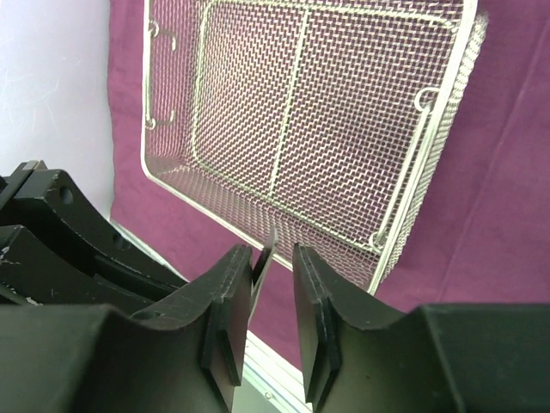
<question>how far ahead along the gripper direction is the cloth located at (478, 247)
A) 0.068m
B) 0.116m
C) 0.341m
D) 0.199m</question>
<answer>A</answer>
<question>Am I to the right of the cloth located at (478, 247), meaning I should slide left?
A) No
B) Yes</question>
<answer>A</answer>
